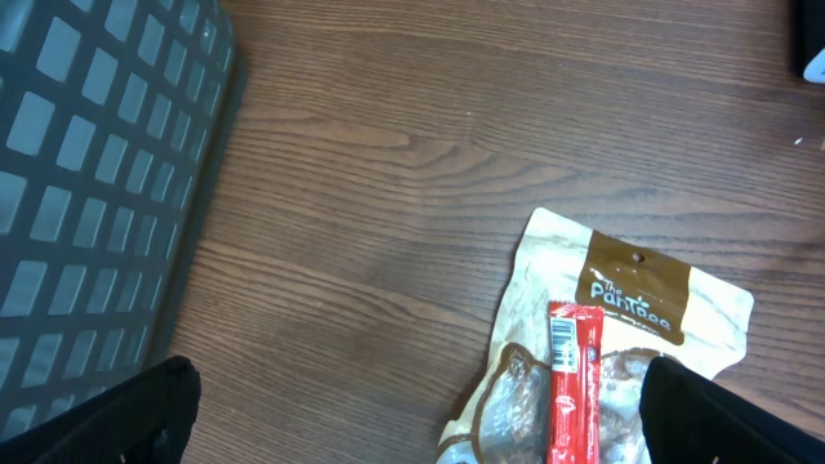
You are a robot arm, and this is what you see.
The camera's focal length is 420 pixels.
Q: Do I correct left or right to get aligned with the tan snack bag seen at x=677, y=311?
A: I'd say right.
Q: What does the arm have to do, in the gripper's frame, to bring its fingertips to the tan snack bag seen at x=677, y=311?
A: It's 171 mm right, 93 mm down and 151 mm forward.
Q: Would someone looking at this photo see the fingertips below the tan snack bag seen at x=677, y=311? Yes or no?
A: Yes.
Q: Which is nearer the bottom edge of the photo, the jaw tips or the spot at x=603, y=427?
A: The spot at x=603, y=427 is closer to the bottom edge than the jaw tips.
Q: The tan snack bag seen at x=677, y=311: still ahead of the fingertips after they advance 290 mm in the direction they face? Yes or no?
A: No.
